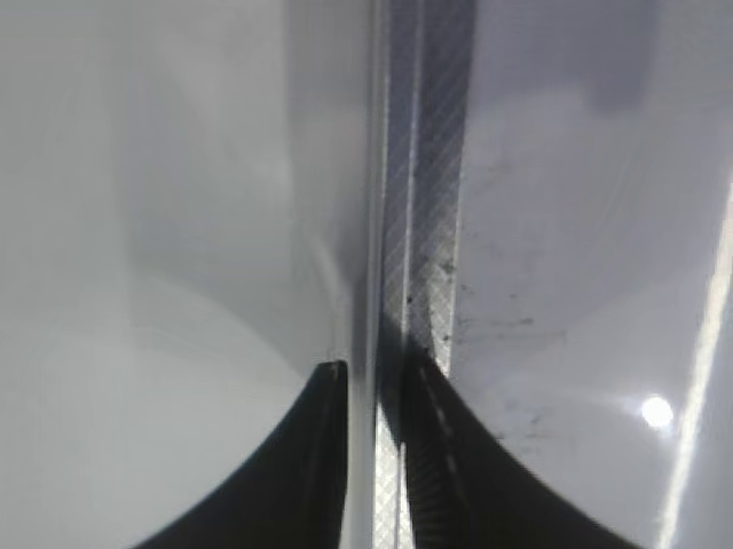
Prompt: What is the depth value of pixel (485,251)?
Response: Looks like 0.112 metres.

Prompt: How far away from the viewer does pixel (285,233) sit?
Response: Around 0.109 metres.

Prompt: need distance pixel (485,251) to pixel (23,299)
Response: approx 0.088 metres

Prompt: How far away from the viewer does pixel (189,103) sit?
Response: Estimated at 0.099 metres.

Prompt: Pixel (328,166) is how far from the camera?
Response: That's 0.105 metres.

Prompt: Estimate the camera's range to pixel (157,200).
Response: Roughly 0.104 metres from the viewpoint.

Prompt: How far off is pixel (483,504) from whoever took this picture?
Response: Roughly 0.069 metres from the viewpoint.

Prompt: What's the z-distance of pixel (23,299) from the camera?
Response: Roughly 0.106 metres.

